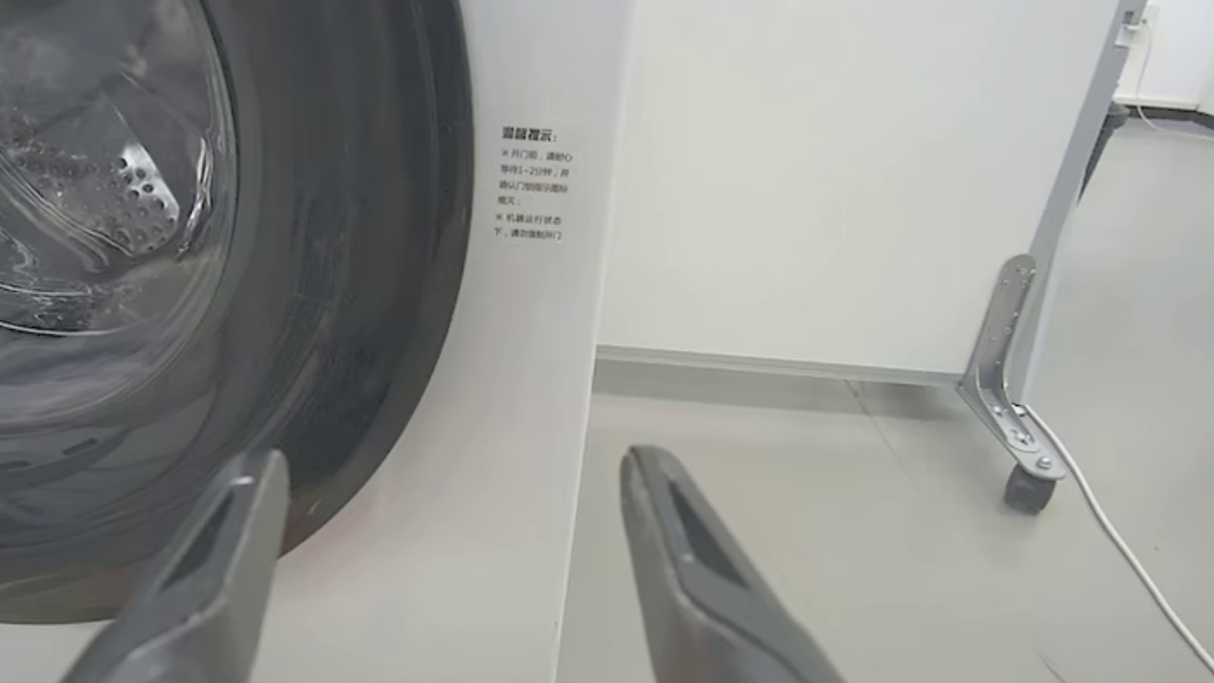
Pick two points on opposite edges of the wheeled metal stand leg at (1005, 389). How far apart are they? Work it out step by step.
Real size ≈ 27.4 cm
Endpoints: (993, 292), (1021, 511)
Size in the image = √((1021 - 993)² + (511 - 292)²) = 221 px
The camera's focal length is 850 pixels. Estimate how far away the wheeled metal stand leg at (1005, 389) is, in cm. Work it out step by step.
Depth = focal length · real size / size in the image = 850 · 27.4 / 221 = 105.4 cm
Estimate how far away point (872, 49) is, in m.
0.89
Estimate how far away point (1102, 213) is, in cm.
205.6
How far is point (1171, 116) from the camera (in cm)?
282.9
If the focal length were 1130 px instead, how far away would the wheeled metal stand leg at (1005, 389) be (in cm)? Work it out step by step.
Depth = focal length · real size / size in the image = 1130 · 27.4 / 221 = 140.1 cm
